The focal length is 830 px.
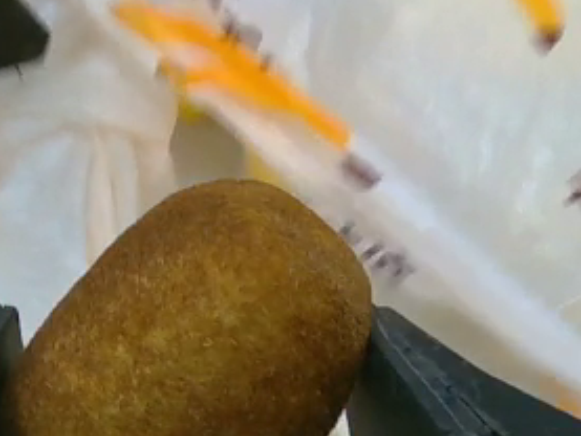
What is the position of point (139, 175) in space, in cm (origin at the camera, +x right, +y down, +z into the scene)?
(-4.8, -1.4, 25.7)

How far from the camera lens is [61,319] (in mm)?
119

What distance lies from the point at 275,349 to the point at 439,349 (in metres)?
0.02

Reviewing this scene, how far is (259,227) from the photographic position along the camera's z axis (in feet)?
0.39

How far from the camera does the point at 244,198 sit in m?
0.12

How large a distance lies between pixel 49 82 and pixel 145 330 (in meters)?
0.16

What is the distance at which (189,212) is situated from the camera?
0.12m

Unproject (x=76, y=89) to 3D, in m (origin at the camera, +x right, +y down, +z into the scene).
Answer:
(-0.066, -0.040, 0.249)

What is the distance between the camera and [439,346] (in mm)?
119

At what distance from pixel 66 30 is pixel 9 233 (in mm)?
67

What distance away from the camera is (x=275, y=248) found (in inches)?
4.66

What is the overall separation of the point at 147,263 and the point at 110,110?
14.3 cm

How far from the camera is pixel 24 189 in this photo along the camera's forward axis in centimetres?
25.3

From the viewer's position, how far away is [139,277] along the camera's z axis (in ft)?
0.38

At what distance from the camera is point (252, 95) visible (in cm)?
18.9

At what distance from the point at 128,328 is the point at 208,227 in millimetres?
19

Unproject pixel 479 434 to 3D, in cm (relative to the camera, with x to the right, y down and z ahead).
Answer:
(1.9, 2.2, 8.8)
